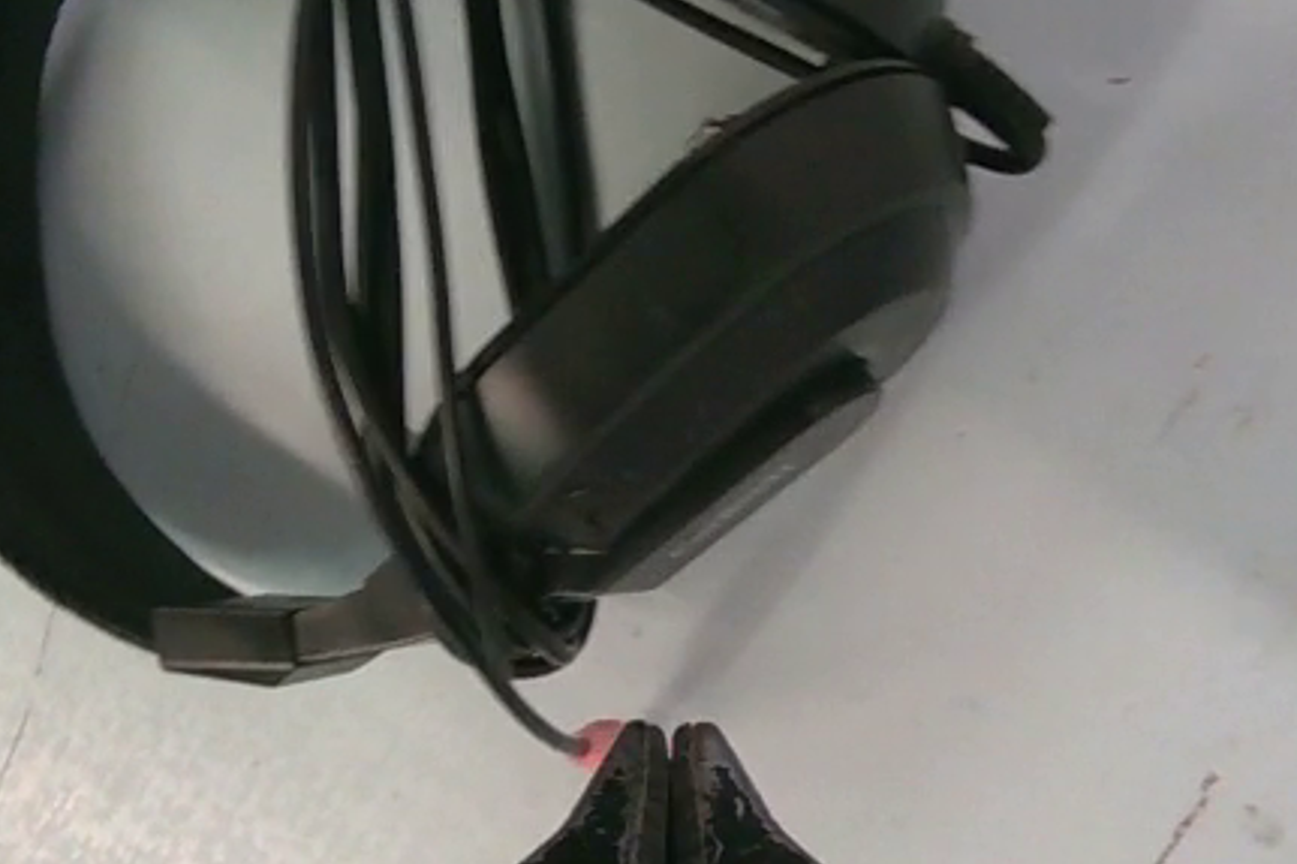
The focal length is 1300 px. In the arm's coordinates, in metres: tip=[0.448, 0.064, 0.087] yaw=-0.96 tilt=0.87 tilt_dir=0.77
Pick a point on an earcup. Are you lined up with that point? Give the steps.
Earcup: pixel (711, 353)
Going straight down, the gripper lands at: (758, 684)
Offset right in the image ≈ 0.003 m
Offset up in the image ≈ 0.047 m
Image right, in the arm's axes = (cos(yaw), sin(yaw)) = (cos(-0.96), sin(-0.96)) = (0.574, -0.819)
Image up, in the arm's axes = (-sin(yaw), cos(yaw)) = (0.819, 0.574)
Move = offset right × image right + offset up × image up = 0.003 × (0.574, -0.819) + 0.047 × (0.819, 0.574) = (0.040, 0.025) m
Goal = tip + move = (0.448, 0.064) + (0.040, 0.025) = (0.488, 0.089) m
Distance to move = √(0.040² + 0.025²) = 0.047 m
Lined up (within 0.02 m)? 0.047 ≥ 0.02, so no
